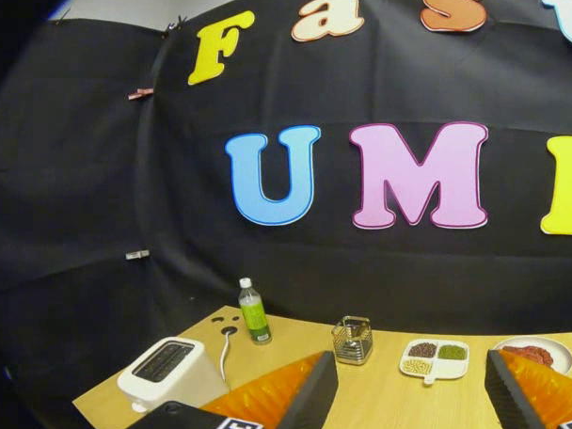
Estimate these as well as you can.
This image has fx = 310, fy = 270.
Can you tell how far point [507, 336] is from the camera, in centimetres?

It's 59.2 centimetres away.

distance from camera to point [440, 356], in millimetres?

Roughly 568 millimetres.

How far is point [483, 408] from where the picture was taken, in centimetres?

37.9 centimetres, roughly.

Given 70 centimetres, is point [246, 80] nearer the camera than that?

No.

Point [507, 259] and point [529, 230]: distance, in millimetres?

I'd say 106 millimetres.

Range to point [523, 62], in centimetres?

Around 54.6 centimetres.

